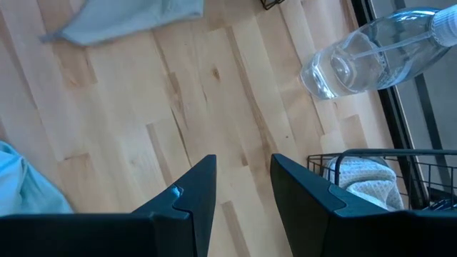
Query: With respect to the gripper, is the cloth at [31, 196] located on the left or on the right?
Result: left
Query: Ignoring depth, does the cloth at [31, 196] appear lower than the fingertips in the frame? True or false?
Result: true
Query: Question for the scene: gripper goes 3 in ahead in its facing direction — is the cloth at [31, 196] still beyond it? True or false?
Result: true
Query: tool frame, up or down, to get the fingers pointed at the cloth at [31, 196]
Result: down
